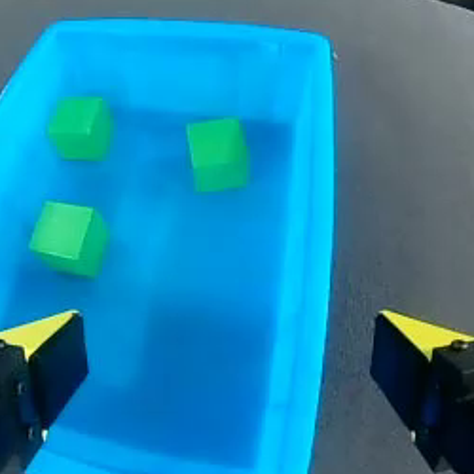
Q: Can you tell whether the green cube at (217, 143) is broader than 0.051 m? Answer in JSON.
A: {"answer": false}
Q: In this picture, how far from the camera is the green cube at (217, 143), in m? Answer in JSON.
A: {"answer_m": 0.214}
